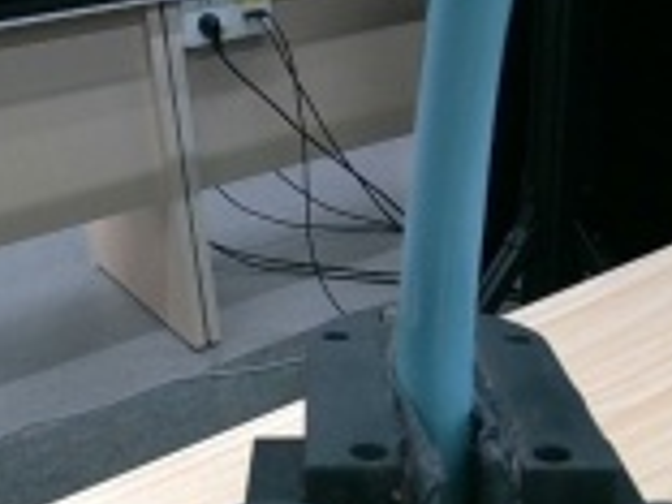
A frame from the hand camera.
Q1. What distance is the light-blue handle seen at (458, 131) from the camera at in centimeters? Round it.
A1. 8 centimetres.

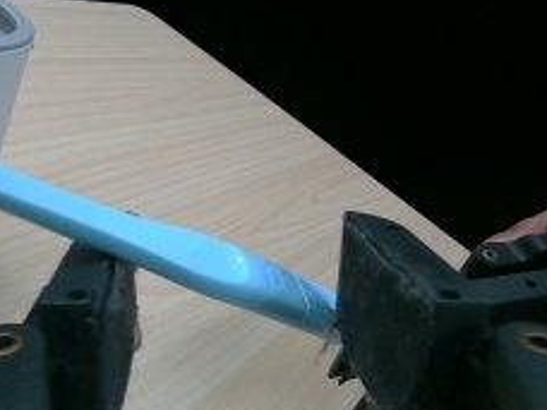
Q2. What distance is pixel (87, 166) from the camera at in centimeters? Round it.
A2. 33 centimetres.

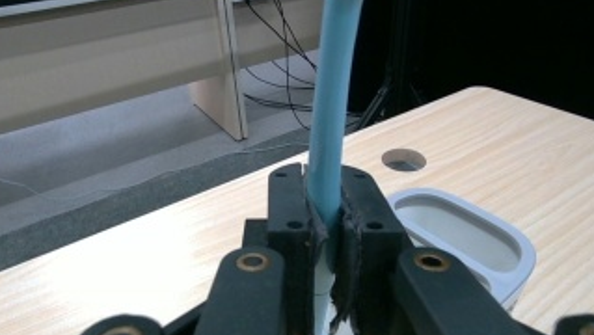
Q3. What distance is the pale blue toothbrush seen at (336, 95) from the camera at in centimeters? Round it.
A3. 8 centimetres.

